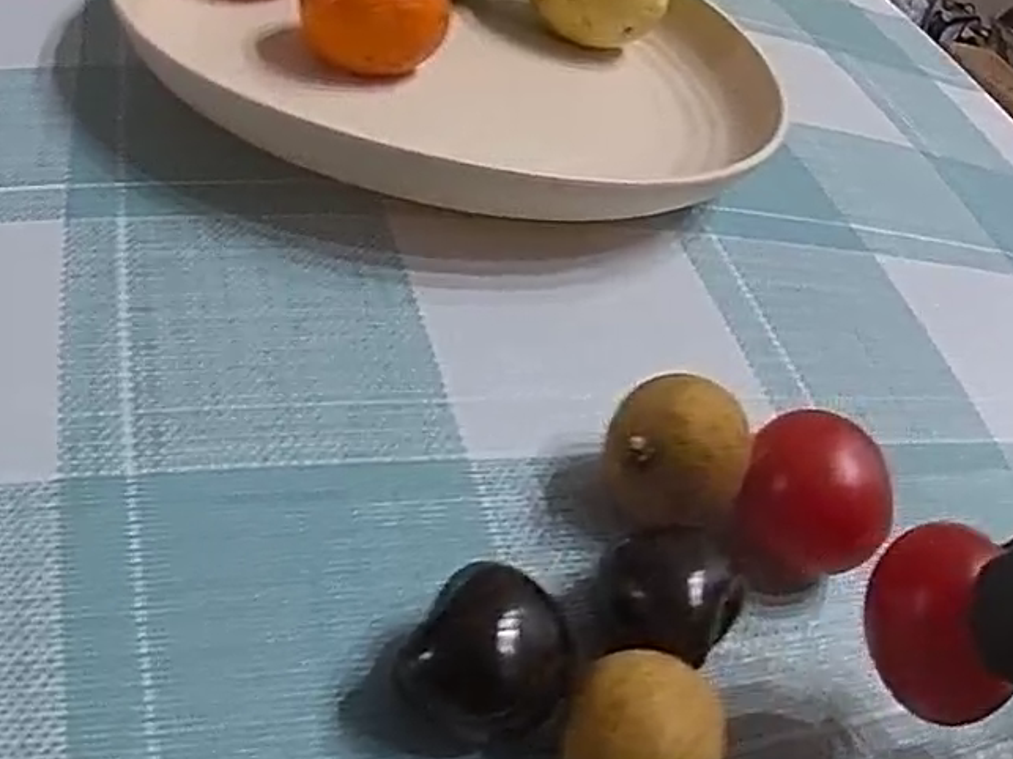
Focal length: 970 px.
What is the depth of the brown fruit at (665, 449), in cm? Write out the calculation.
True size ≈ 2.7 cm
Edge pixels: (602, 449), (750, 449)
Size in the image = 750 − 602 = 148 px
Distance from the camera = focal length × true size / size in the image = 970 × 2.7 / 148 = 17.7 cm
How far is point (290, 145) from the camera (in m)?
0.20
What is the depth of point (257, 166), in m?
0.23
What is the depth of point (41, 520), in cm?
15.8
